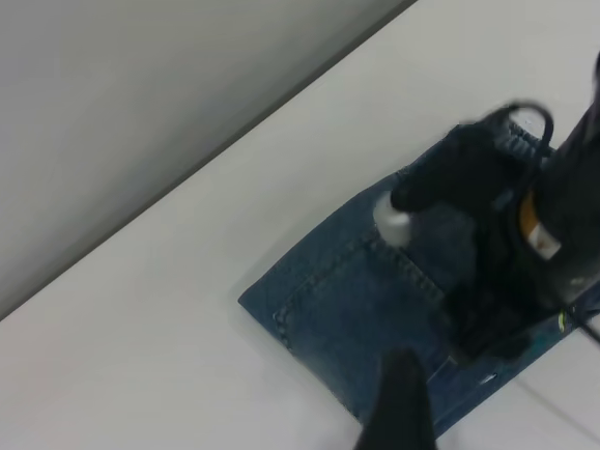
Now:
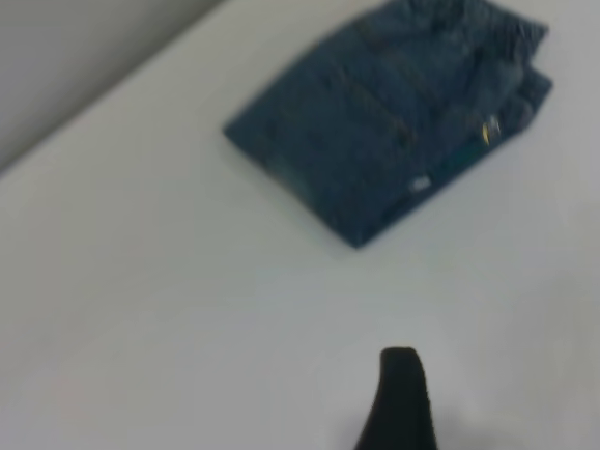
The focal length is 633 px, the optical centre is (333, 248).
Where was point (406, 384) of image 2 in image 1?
on the gripper
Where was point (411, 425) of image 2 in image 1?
on the gripper
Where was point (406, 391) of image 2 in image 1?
on the gripper
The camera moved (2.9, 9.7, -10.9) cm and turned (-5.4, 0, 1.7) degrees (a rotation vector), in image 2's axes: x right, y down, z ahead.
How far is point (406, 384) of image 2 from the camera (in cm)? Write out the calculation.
Same point in image 1: it moves with the camera, so can't triangulate
Depth ≈ 11.0 cm
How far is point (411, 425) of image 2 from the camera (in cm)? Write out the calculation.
Same point in image 1: it moves with the camera, so can't triangulate
Depth ≈ 9.7 cm
